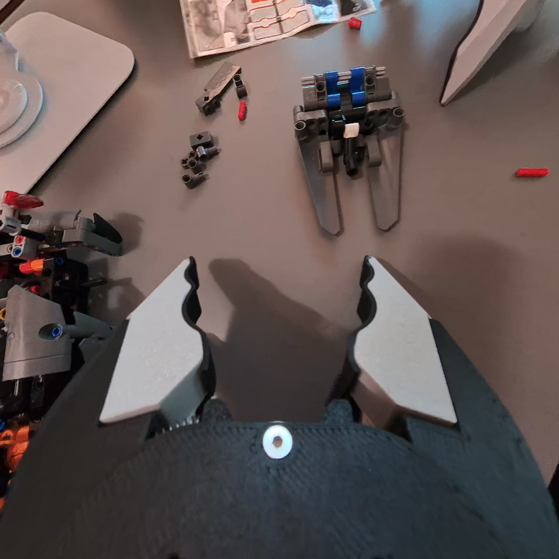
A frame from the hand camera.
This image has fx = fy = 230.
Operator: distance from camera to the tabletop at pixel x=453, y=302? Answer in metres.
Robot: 0.14 metres or so.
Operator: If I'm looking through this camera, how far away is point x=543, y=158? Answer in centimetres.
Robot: 15 centimetres, roughly.
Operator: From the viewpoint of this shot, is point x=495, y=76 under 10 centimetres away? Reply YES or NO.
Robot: NO
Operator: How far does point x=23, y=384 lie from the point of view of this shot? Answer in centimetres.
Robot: It's 13 centimetres away.
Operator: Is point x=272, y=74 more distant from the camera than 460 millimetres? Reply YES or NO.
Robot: NO
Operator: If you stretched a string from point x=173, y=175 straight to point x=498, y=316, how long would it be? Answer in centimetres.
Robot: It's about 24 centimetres.
